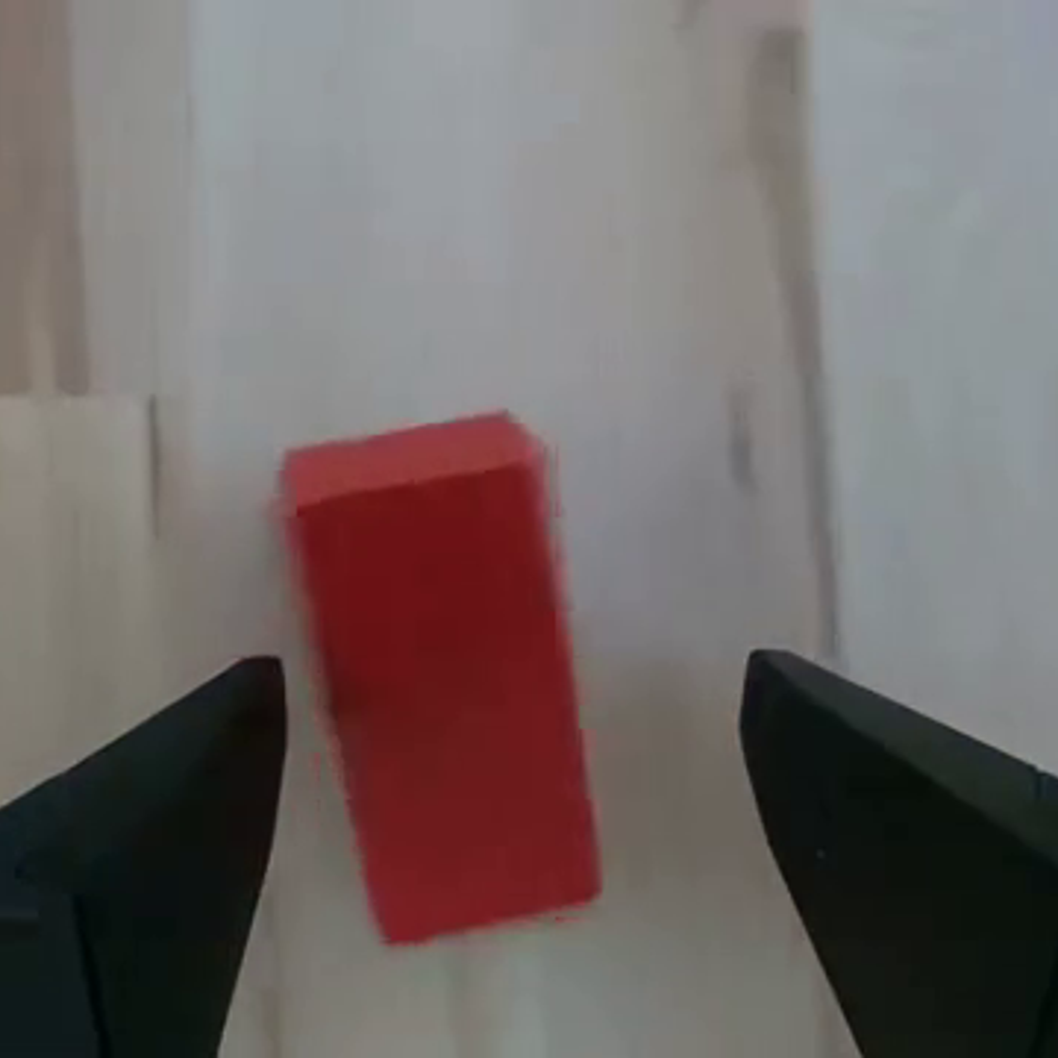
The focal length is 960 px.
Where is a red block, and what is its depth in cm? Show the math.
Pixel: (439, 674)
Edges: (326, 700), (570, 659)
Apparent span = √((570 - 326)² + (700 - 659)²) = 247 px
Actual span ≈ 2.6 cm
Distance = focal length · actual span / apparent span = 960 · 2.6 / 247 = 10.1 cm
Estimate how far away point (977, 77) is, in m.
0.13
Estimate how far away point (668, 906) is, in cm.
11.7
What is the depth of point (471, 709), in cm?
10.1
